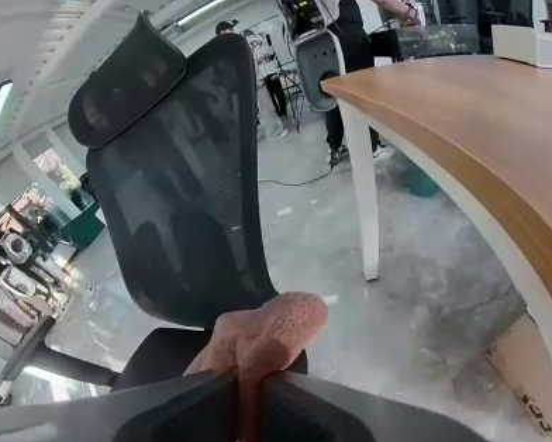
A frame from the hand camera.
### I'd like the distance from the camera to point (186, 152). Tell me briefly.
The camera is separated from point (186, 152) by 37.6 cm.

### In this picture, how far from the camera is point (121, 262)? Tell me briefly.
Point (121, 262) is at a depth of 50.9 cm.

### How far is point (268, 100) from point (247, 133)? Answer in a sentence.
Measured in 3D, the distance from point (268, 100) to point (247, 133) is 260.1 cm.

### Work out how far point (247, 133) is from the camera's viewpoint. Tell me briefly.
The picture puts point (247, 133) at a depth of 34.5 cm.

### How far off is point (82, 393) from whoever took this picture? Tell me briefly.
Along the camera's viewing axis, point (82, 393) is 91.6 cm out.

